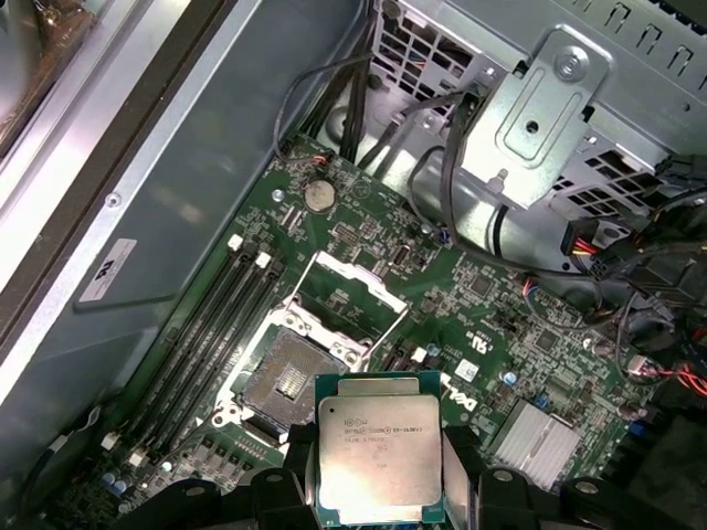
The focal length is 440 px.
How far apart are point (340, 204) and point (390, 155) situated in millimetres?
53

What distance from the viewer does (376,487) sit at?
146mm

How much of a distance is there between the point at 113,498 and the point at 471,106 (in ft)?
1.080

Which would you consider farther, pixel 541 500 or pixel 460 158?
pixel 460 158

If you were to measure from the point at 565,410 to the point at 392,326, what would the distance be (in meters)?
0.133

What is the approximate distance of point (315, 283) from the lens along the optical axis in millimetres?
290

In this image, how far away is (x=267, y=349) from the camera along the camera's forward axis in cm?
28.7

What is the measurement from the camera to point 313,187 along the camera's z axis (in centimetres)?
28.5

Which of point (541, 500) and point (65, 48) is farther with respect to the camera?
point (65, 48)

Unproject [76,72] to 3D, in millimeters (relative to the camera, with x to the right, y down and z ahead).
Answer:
(-196, -140, 305)

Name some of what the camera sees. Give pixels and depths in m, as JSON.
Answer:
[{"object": "cpu cover", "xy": [377, 289], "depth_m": 0.291}]

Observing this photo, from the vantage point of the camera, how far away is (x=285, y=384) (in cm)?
28.7

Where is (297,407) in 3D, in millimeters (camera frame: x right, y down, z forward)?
(-37, 90, 287)

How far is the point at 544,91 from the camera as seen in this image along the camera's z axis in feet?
0.692

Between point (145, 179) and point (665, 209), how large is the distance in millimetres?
240

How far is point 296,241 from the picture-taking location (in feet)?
0.948

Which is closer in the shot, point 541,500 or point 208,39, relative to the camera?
point 541,500

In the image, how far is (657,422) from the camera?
286 millimetres
